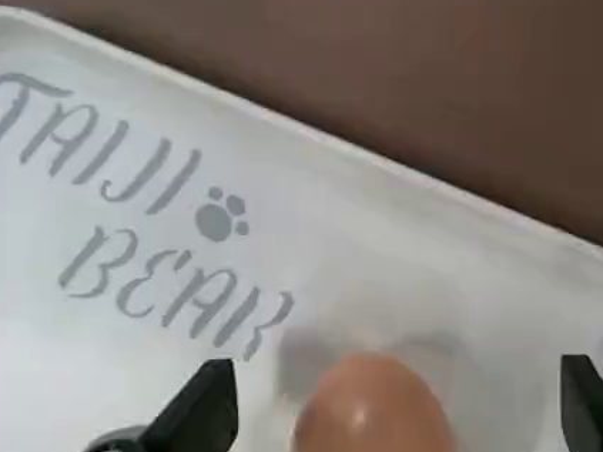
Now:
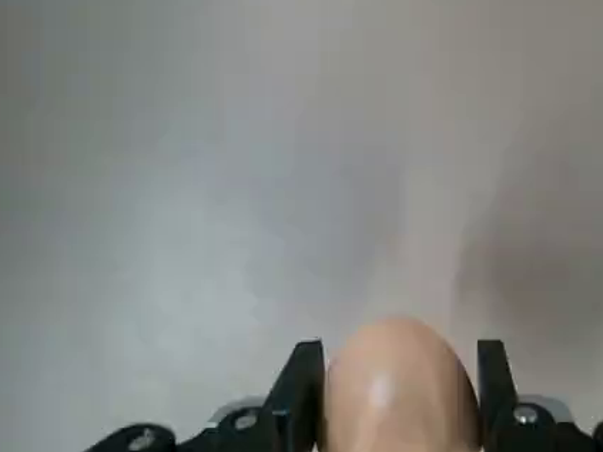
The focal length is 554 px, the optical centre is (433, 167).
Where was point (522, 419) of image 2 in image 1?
on the gripper
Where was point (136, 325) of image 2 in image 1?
out of view
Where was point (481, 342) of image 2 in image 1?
on the gripper
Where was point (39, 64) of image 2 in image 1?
out of view
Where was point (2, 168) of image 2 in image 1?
out of view
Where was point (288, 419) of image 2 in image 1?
on the gripper
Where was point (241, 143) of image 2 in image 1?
out of view
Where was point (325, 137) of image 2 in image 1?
out of view
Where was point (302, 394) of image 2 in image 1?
on the gripper
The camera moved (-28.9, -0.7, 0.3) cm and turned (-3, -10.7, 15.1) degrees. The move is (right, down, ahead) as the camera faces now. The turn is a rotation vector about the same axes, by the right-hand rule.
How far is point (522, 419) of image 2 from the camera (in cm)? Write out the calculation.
Match in image 1: it moves with the camera, so can't triangulate
Depth by eye ≈ 10.4 cm
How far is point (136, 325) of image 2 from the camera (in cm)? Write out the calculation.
Match in image 1: out of view, so can't triangulate
Depth by eye ≈ 23.2 cm
